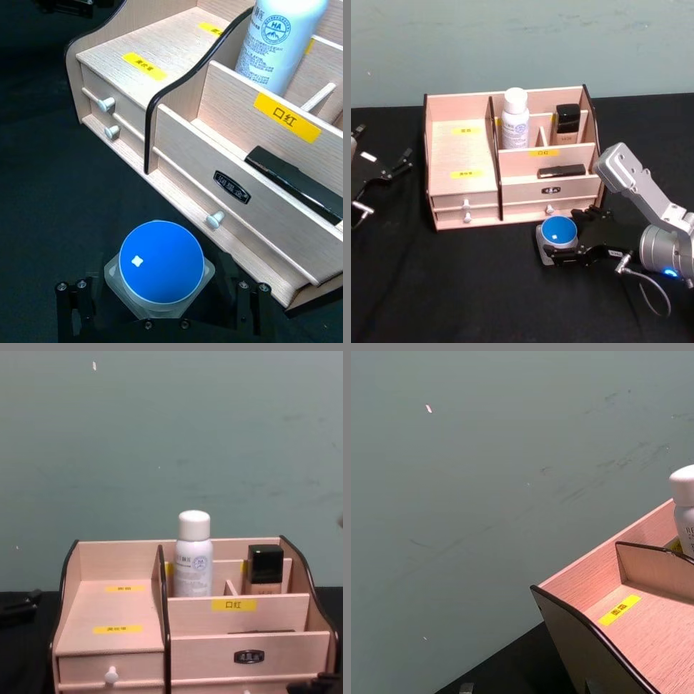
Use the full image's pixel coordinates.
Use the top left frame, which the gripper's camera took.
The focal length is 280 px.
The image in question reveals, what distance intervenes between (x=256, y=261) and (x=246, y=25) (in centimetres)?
19.2

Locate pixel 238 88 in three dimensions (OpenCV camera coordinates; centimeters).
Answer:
(5.1, -6.4, 22.1)

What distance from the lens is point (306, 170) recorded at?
8.52 inches

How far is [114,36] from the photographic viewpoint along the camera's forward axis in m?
0.278

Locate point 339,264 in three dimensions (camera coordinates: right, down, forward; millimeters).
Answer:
(95, 53, 167)

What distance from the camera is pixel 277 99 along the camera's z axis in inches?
8.03

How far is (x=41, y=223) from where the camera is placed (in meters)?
0.239

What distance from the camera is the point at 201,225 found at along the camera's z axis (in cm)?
25.0

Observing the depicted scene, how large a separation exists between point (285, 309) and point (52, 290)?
0.176 metres

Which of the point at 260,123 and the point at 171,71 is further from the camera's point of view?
the point at 171,71

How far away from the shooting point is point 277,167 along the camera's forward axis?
21.9 cm

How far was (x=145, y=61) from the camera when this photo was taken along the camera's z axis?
25.9cm

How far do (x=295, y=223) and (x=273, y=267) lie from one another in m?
0.067

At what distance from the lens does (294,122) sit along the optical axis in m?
0.203

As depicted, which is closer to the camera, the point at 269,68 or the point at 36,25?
the point at 269,68

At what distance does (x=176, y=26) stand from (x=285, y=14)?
15.1 centimetres

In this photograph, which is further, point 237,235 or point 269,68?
point 237,235

